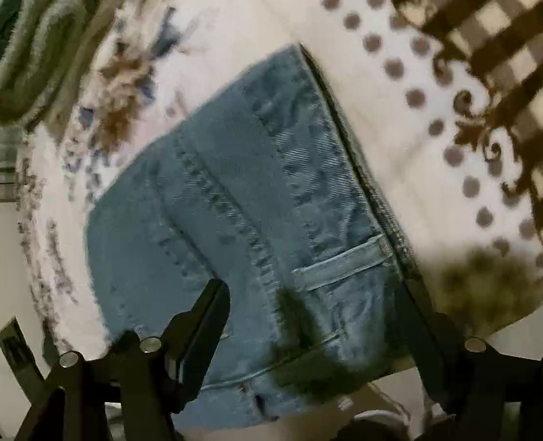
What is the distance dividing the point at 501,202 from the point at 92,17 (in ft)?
2.23

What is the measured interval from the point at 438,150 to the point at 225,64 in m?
0.19

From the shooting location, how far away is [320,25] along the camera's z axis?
7.11 inches

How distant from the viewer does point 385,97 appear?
0.542 ft

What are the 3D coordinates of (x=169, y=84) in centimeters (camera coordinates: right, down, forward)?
(-11.3, -14.2, 28.9)

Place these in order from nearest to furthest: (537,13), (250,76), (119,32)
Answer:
(537,13), (250,76), (119,32)

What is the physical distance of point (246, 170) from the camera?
0.22 metres

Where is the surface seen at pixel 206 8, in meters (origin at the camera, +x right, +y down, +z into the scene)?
(-0.076, -0.213, 0.251)

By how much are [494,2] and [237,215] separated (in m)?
0.23

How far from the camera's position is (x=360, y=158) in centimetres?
18.2

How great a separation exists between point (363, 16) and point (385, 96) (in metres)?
0.06

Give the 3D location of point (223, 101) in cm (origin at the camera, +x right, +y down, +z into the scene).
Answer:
(-4.0, -9.3, 22.6)

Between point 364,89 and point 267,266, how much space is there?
14.0 cm

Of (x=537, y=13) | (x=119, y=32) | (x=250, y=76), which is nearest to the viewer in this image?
(x=537, y=13)

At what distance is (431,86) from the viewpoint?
0.15m

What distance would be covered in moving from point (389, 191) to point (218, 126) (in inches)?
5.51

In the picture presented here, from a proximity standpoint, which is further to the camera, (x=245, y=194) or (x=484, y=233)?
(x=245, y=194)

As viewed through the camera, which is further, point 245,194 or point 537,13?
point 245,194

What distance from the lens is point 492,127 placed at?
131 millimetres

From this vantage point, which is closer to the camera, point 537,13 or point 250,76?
point 537,13

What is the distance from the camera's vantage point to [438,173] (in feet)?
0.51

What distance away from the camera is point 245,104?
0.21 m

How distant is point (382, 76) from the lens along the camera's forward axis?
163 mm
